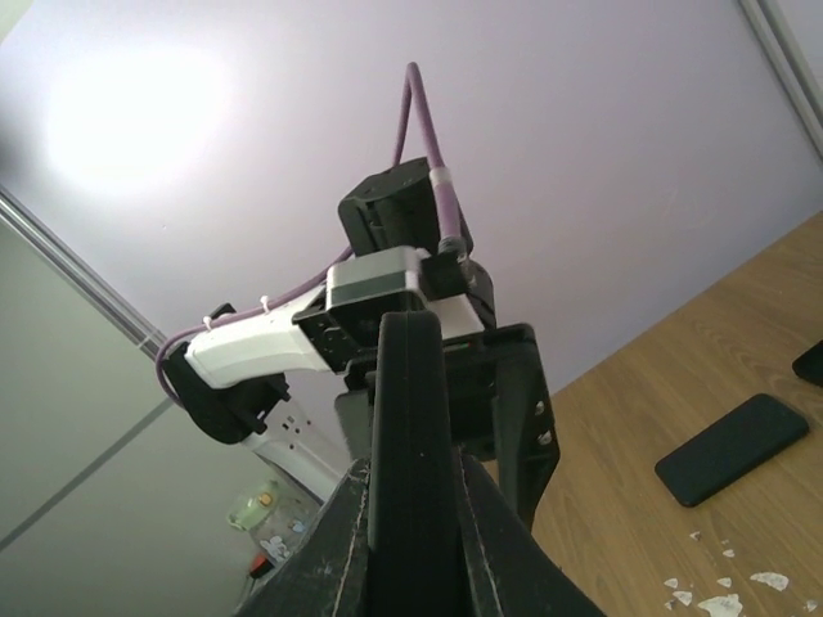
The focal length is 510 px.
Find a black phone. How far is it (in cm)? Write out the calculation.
Pixel: (736, 449)
Edge pixels: (667, 488), (791, 408)
Size in pixels = √((791 − 667)² + (488 − 408)²) = 148 px
True size ≈ 14.9 cm
Distance from the camera = focal length × true size ÷ size in pixels = 510 × 14.9 ÷ 148 = 51.3 cm
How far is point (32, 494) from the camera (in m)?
1.01
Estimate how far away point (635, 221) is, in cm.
79.3
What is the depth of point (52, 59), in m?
0.71
